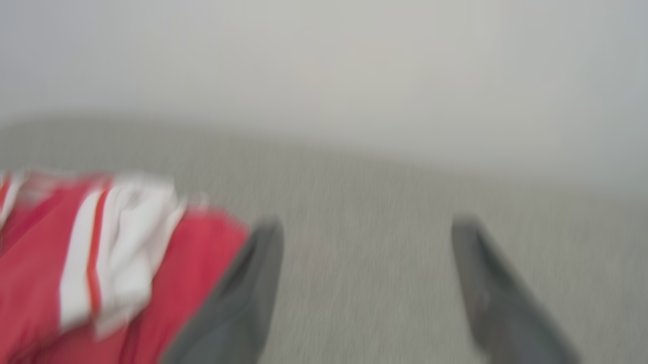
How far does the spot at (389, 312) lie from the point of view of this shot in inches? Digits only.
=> 10.3
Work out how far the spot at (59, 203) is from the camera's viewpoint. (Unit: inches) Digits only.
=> 9.4
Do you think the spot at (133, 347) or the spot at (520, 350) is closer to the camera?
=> spot at (520, 350)
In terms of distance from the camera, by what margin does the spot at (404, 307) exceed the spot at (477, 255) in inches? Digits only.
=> 7.0
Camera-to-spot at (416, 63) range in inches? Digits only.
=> 20.6
